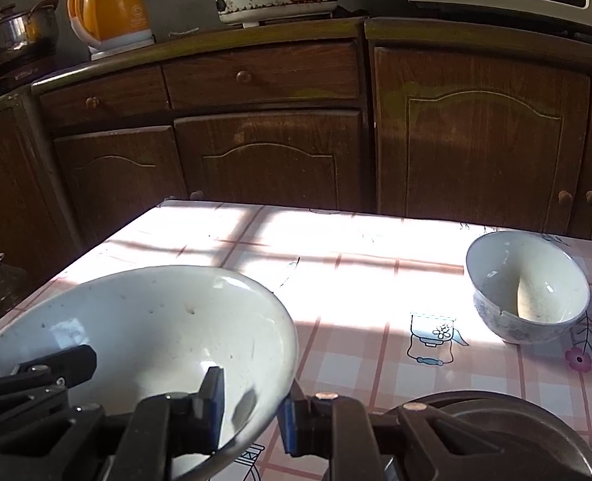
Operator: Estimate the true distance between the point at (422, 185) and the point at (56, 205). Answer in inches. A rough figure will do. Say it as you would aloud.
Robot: thirty-five inches
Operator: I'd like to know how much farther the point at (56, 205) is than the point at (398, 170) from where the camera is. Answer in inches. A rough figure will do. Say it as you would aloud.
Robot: ten inches
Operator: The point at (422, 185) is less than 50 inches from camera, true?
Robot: yes
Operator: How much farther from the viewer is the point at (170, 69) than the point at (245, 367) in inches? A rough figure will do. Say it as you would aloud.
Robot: twenty-one inches
